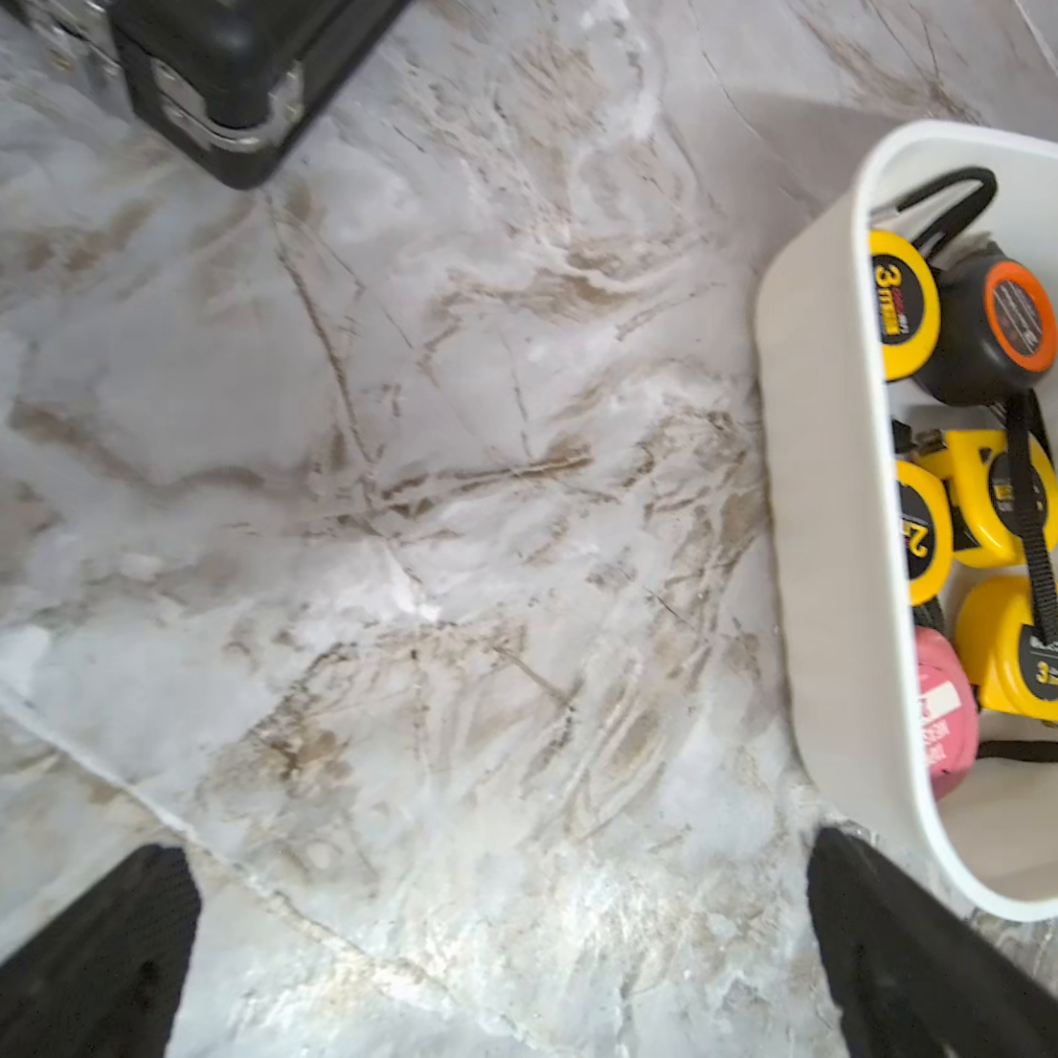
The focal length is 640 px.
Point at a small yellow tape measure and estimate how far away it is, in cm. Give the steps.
Pixel: (898, 270)
Endpoints: (898, 235), (915, 371)
Size in pixels = √((915 - 898)² + (371 - 235)²) = 137 px
Physical size ≈ 4.8 cm
Distance = focal length × physical size / size in pixels = 640 × 4.8 / 137 = 22.4 cm
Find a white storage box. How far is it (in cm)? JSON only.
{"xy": [1051, 840], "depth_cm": 23.5}
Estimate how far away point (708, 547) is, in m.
0.248
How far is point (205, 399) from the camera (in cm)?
20.1
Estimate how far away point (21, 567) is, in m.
0.182
